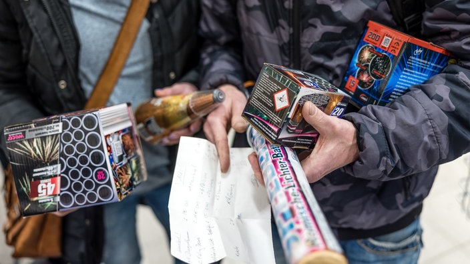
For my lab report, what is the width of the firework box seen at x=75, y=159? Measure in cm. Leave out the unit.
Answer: 15.2
